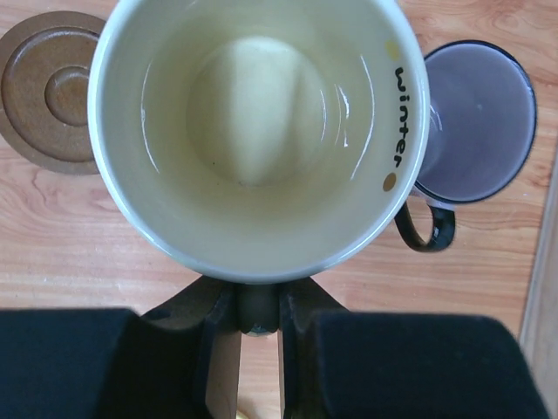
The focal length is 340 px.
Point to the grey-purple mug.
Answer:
(475, 122)

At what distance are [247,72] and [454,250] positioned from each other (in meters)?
0.252

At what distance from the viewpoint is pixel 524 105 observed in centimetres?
19.2

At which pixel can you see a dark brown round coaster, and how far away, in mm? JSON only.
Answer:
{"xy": [48, 92], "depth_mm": 232}

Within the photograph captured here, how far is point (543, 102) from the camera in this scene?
296 mm

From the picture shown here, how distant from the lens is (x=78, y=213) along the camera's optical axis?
9.80 inches

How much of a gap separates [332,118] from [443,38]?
0.212 m

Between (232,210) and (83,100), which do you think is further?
(83,100)

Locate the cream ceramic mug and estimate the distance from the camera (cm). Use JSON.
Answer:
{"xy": [262, 131], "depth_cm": 14.2}

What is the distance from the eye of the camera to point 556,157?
302 millimetres

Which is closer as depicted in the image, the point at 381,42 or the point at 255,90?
the point at 381,42

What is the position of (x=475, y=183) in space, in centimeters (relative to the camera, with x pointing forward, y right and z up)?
(19.3, 11.4, 1.3)

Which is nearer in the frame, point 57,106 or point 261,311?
point 261,311

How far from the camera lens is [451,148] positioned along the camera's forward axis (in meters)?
0.249

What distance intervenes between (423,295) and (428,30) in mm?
224

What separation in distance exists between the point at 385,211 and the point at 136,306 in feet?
0.770

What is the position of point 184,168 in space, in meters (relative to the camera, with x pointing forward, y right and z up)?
(0.120, -0.033, 0.014)

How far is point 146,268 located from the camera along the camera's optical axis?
0.260m

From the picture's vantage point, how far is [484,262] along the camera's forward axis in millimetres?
304

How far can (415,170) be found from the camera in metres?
0.084
